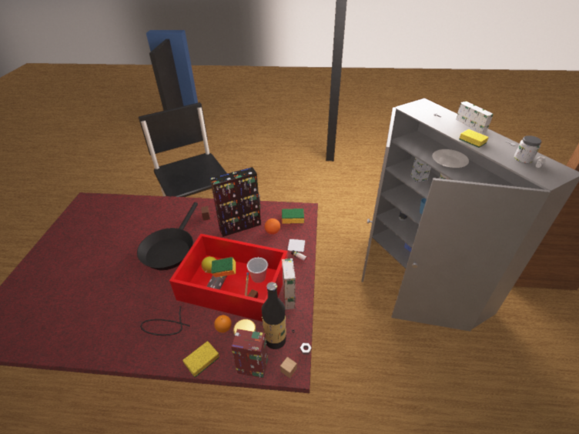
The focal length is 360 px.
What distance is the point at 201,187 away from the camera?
2.399 meters

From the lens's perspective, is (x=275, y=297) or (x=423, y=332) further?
(x=423, y=332)

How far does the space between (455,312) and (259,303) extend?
128.1cm

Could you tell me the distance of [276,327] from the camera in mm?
1176

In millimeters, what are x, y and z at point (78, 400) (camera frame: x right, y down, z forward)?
(-1061, 926, 1827)

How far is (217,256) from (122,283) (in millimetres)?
398

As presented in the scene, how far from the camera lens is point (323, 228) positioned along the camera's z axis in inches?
108.82

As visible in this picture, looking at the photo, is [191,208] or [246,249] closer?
[246,249]

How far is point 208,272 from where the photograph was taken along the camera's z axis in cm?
149.7

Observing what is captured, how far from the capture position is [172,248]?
64.05 inches

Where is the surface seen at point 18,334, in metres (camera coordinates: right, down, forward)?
(-0.988, 0.428, 1.316)

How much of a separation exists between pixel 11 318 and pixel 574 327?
2796 millimetres

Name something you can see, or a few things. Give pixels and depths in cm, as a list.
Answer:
- sponge (201, 358): 121.1 cm
- cup (257, 267): 150.5 cm
- box (236, 201): 159.2 cm

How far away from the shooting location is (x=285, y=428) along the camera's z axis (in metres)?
1.728

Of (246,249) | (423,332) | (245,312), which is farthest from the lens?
(423,332)

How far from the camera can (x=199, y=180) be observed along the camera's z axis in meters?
2.458

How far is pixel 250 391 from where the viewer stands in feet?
6.094

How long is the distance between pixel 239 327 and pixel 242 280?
304mm
